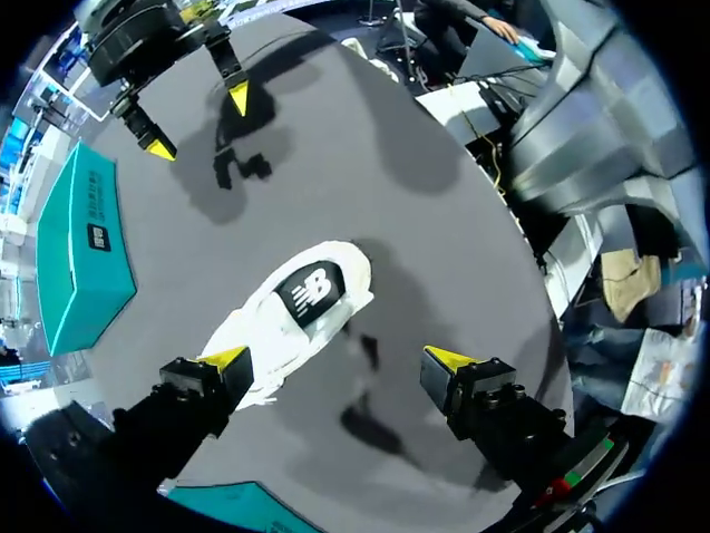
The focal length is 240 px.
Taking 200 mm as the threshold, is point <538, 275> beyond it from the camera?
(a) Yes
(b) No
(a) Yes
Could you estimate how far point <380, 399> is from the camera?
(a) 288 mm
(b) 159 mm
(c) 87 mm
(a) 288 mm
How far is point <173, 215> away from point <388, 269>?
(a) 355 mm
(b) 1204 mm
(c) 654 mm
(a) 355 mm
